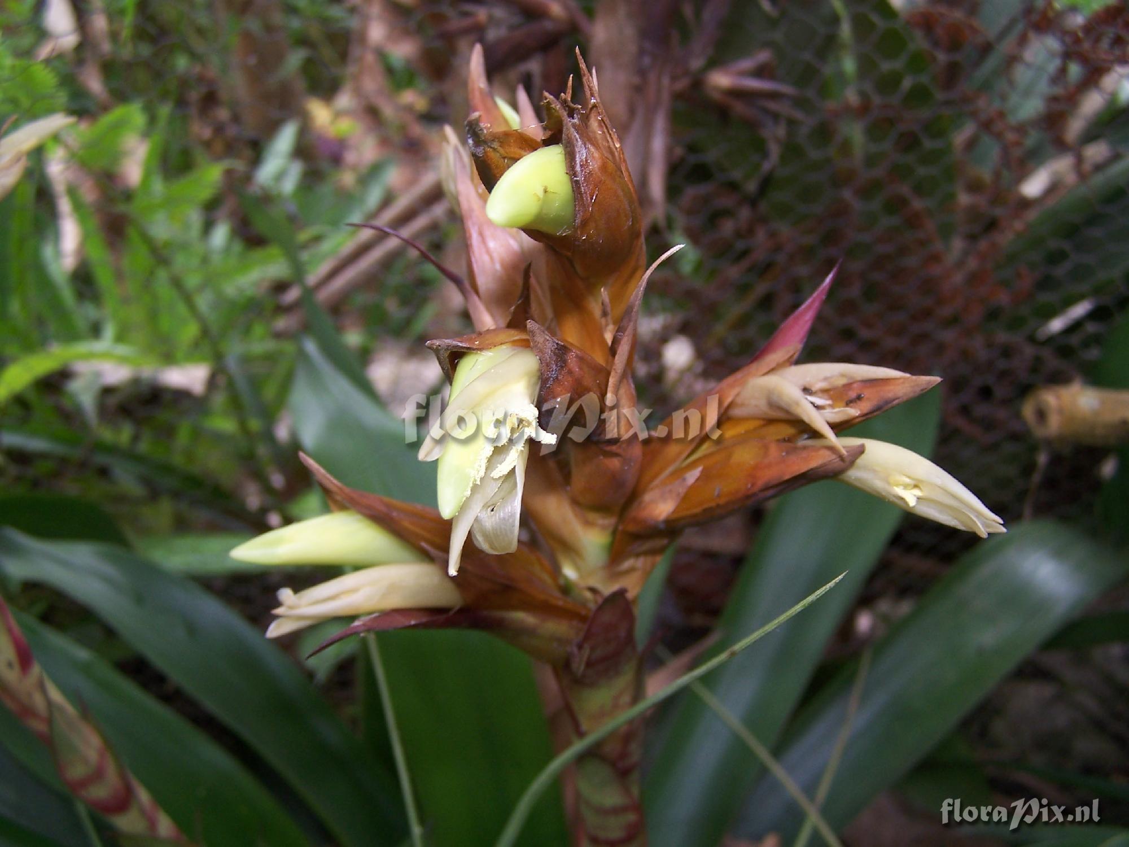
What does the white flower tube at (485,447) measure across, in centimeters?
2.0cm or so.
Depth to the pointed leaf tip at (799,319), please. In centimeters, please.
17.0cm.
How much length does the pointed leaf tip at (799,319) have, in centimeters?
My estimate is 2.5cm.
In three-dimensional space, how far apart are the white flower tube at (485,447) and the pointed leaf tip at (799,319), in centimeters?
It's about 7.0cm.
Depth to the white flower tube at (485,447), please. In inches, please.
Roughly 5.3in from the viewpoint.
